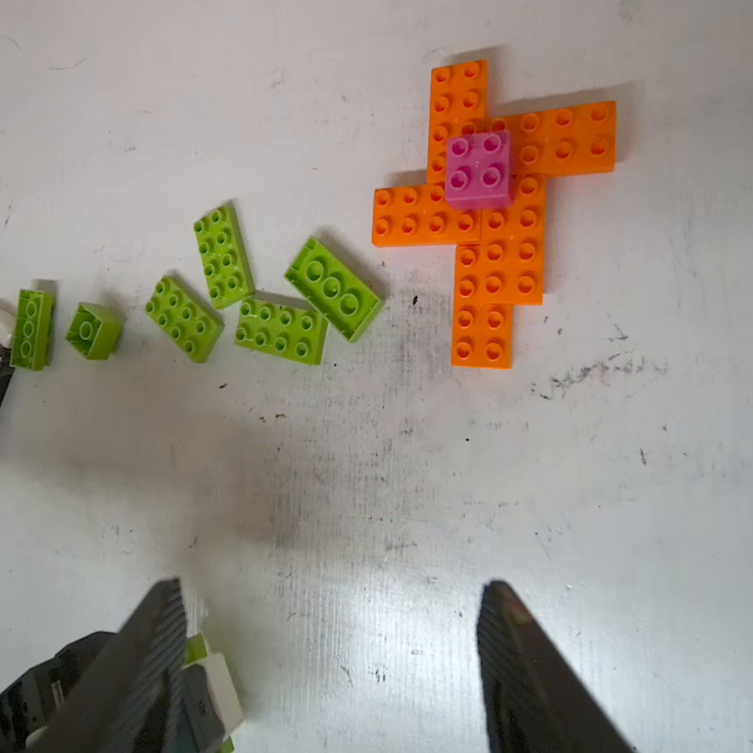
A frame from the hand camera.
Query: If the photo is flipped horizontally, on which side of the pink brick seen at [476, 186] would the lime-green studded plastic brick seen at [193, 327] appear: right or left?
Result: Right.
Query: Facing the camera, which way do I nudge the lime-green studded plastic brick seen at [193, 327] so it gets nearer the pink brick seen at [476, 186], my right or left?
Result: Left.
